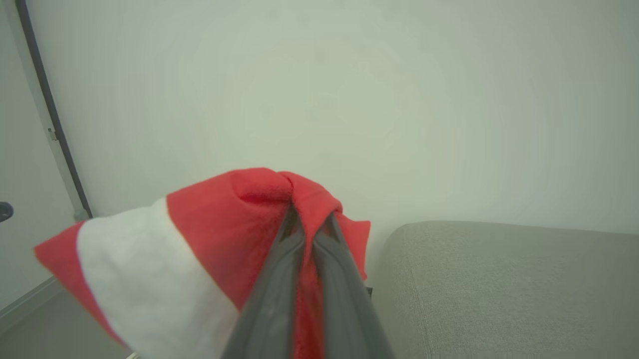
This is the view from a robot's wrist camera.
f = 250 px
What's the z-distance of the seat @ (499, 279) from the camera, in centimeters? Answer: The camera is 33.4 cm from the seat @ (499, 279).
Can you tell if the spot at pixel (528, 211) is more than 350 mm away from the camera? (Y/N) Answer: Y
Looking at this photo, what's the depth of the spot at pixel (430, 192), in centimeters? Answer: 56.3 cm or so.
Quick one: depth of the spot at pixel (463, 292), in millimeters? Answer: Roughly 326 mm.
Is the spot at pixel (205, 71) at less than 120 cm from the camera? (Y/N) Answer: Y
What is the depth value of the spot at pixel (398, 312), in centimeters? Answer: Somewhere near 36.1 cm.
